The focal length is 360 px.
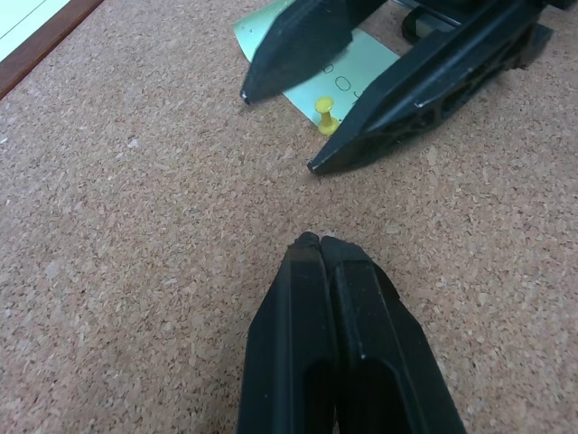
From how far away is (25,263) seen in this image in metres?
0.114

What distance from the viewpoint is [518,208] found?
108 mm

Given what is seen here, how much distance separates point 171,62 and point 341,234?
11.7 centimetres

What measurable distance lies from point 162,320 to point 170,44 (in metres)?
0.135

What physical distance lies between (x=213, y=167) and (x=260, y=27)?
74 mm

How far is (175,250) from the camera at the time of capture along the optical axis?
0.111 meters

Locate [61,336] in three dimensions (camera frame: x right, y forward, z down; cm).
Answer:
(-6.4, 10.0, 3.3)

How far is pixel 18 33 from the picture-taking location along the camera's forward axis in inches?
7.76

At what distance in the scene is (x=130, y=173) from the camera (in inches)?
5.09

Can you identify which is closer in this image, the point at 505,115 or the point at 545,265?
the point at 545,265

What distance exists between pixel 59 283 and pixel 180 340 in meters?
0.045

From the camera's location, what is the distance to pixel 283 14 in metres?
0.132

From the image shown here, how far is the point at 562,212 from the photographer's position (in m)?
0.106

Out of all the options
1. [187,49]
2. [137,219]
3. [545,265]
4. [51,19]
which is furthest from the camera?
[51,19]

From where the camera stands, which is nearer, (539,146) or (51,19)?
(539,146)

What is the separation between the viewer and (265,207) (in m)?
0.116

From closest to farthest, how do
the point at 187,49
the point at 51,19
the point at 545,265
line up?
the point at 545,265
the point at 187,49
the point at 51,19

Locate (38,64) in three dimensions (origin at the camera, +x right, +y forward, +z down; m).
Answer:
(-0.123, 0.173, -0.077)

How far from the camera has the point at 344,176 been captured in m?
0.120

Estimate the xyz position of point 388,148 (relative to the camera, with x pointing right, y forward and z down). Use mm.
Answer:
(33, 118, -23)

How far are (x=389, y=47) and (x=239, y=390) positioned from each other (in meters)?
0.145

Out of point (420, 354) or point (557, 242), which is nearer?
point (420, 354)

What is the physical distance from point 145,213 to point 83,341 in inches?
1.67
